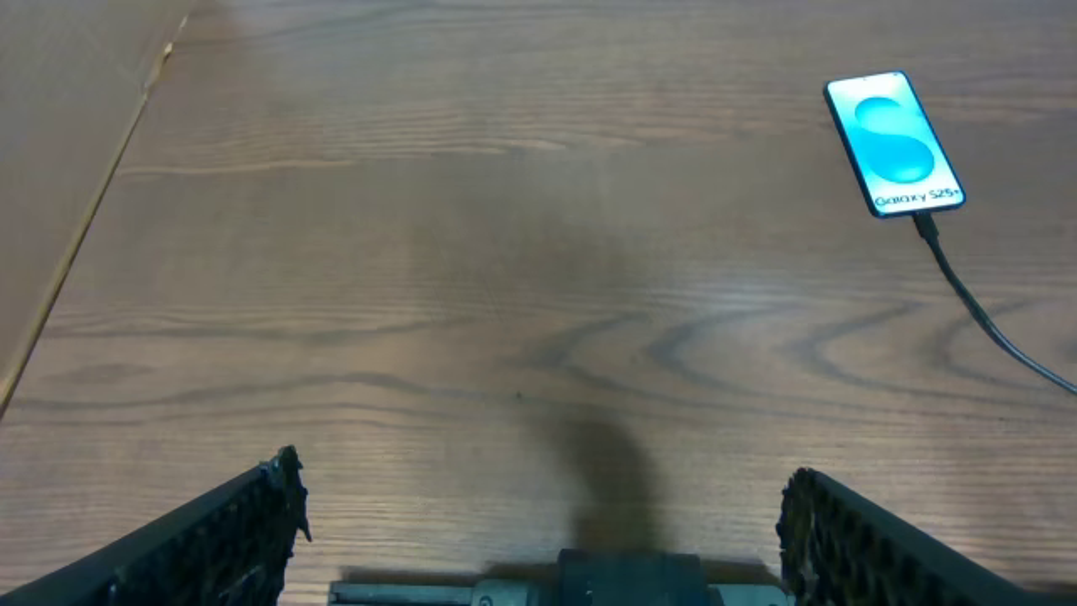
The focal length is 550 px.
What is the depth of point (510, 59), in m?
0.608
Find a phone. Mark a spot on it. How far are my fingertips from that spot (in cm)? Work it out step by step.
Where the fingertips would meet: at (537, 497), depth ≈ 9.5 cm
Phone: at (906, 175), depth ≈ 47.5 cm
Ahead = object depth − fingertip depth = 47.5 − 9.5 = 38.0 cm
Right of the fingertips ≈ 31.9 cm
Down from the fingertips ≈ -14.6 cm
Total distance = √(ahead² + right² + down²) = √(38.0² + 31.9² + (-14.6)²) = 51.7 cm
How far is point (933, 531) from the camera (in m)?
0.367
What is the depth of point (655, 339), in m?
0.449
